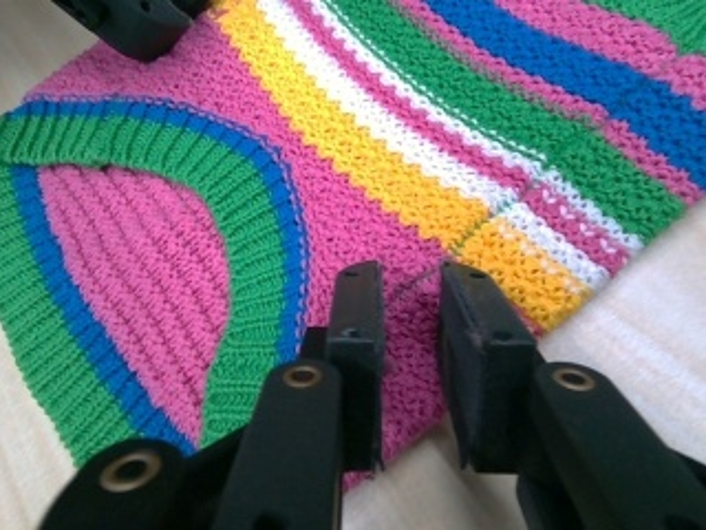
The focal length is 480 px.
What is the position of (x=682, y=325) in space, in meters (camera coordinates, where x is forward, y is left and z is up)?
(0.107, -0.075, -0.014)

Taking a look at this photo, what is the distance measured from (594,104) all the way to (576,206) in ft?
0.088

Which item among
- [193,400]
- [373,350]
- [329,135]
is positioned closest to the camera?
[373,350]

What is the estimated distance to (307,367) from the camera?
2.74 inches

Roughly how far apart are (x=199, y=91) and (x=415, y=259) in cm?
8.8

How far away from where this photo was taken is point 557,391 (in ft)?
0.208

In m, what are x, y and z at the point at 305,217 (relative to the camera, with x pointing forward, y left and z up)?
(0.112, 0.011, 0.011)

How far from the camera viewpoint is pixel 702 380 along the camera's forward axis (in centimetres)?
10.3

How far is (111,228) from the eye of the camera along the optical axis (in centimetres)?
12.8

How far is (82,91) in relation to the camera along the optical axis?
0.157 m

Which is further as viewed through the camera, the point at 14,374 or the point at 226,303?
the point at 14,374

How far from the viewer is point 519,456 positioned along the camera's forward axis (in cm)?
7.2

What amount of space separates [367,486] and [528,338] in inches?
2.35

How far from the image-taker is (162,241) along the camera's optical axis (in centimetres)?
12.1

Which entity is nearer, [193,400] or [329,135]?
[193,400]

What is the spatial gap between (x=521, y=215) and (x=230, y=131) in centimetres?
7.9

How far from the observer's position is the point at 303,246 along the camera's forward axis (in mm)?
107

